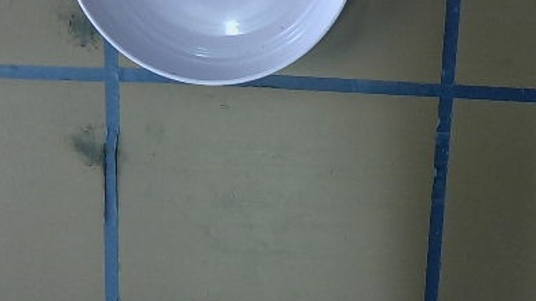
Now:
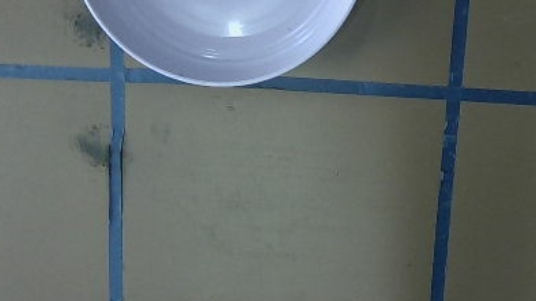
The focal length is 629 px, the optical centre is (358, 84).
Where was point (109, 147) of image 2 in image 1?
[104, 147]
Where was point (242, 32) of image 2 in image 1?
[236, 30]
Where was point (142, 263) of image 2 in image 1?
[137, 262]
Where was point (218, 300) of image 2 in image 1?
[216, 299]
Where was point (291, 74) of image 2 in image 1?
[284, 72]
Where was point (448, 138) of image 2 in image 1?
[441, 135]
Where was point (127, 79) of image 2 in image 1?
[121, 79]
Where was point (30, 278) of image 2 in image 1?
[27, 277]
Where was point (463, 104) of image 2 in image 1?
[455, 101]
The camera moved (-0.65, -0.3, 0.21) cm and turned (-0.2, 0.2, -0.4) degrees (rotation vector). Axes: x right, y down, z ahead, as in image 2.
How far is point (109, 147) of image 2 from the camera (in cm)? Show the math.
In image 1: (104, 147)
Lens distortion: small
With the camera's turn undone = (104, 147) rotated by (0.2, -0.2, 0.4) degrees = (101, 143)
Shift in x = 101 - 109 = -8 px, too small to triangulate
Depth ~ 45.8 cm
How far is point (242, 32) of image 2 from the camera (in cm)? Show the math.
In image 1: (236, 30)
Lens distortion: small
With the camera's turn undone = (236, 30) rotated by (0.2, -0.2, 0.4) degrees = (234, 27)
Shift in x = 234 - 242 = -8 px, too small to triangulate
Depth ~ 44.0 cm
